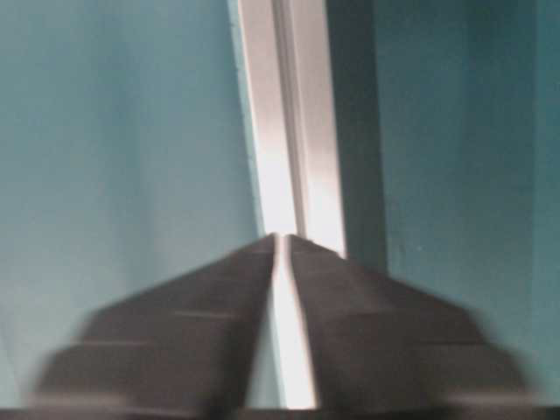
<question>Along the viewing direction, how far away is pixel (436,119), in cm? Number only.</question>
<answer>25.1</answer>
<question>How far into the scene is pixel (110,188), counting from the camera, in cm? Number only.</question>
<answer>27.3</answer>
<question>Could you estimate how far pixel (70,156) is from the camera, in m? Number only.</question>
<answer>0.269</answer>
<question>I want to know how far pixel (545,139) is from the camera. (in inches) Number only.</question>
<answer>9.7</answer>
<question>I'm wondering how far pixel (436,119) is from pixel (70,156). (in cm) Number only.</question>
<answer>16.9</answer>
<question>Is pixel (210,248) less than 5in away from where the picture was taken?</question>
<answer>No.</answer>
